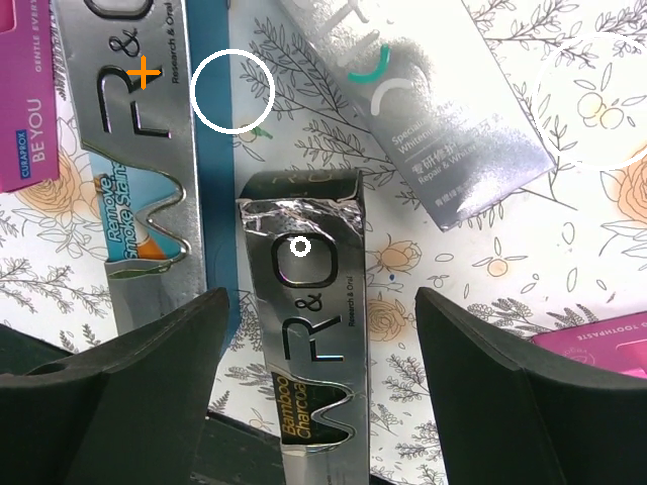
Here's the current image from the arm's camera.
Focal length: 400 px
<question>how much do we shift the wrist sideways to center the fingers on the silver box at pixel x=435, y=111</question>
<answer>Right: 0.037 meters</answer>
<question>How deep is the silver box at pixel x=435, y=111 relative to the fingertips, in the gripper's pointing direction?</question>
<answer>0.034 meters</answer>
